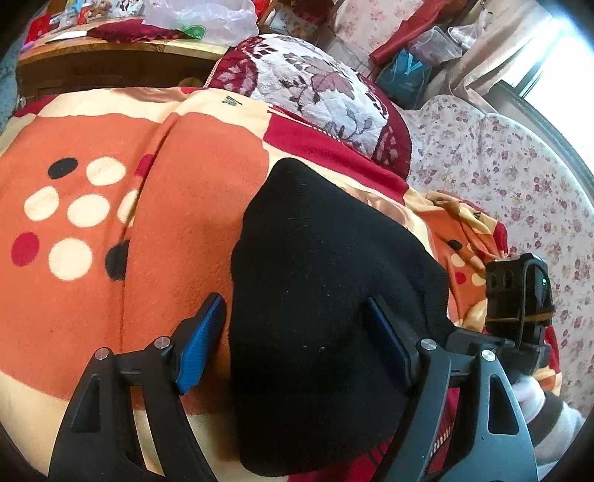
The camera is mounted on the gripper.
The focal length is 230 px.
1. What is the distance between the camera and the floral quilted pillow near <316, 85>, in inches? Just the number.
14.8
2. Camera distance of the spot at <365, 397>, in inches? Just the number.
3.4
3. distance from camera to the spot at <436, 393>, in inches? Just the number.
1.8
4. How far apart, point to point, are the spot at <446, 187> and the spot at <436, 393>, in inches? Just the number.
24.8
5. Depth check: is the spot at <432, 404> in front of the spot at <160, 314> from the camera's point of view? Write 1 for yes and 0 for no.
1
